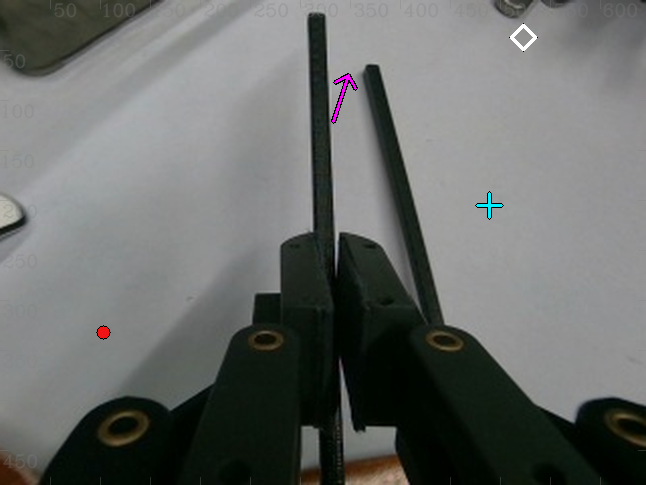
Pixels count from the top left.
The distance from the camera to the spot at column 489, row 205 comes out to 18 cm.
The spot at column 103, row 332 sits 12 cm from the camera.
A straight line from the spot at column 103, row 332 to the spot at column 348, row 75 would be 14 cm long.
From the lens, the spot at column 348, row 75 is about 19 cm away.
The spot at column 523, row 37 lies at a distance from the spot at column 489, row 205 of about 12 cm.
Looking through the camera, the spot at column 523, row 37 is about 24 cm away.
